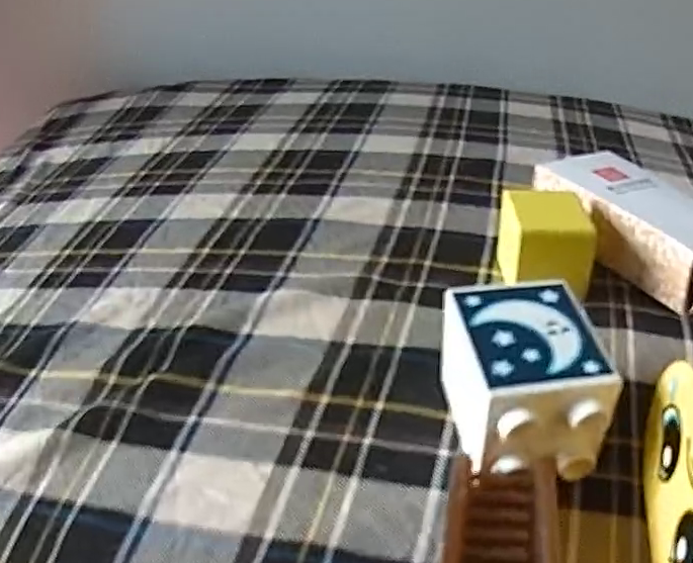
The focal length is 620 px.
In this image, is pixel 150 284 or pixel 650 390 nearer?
pixel 650 390

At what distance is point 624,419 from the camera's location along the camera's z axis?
0.153 metres

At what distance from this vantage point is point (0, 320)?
21.7cm

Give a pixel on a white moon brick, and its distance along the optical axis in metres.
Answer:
(531, 364), 0.128 metres

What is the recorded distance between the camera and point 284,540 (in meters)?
0.131

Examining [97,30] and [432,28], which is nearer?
[432,28]

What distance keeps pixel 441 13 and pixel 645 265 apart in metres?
0.262

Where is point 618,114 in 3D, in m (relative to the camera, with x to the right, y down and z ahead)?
(0.161, -0.113, 0.351)

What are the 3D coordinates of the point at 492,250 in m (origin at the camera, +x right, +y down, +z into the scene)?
(0.052, -0.013, 0.223)

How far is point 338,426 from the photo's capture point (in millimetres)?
158

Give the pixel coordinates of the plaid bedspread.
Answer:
(30, 425)

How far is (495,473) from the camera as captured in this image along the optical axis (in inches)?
5.08

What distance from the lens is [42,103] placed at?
482 millimetres

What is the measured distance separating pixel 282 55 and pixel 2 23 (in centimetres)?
26.0

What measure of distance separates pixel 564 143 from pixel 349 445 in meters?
0.224

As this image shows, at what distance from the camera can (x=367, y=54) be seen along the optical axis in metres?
0.407

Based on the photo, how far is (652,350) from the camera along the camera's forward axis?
0.174 m

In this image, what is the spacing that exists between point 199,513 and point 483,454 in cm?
6.9

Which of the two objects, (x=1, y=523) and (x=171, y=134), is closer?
(x=1, y=523)
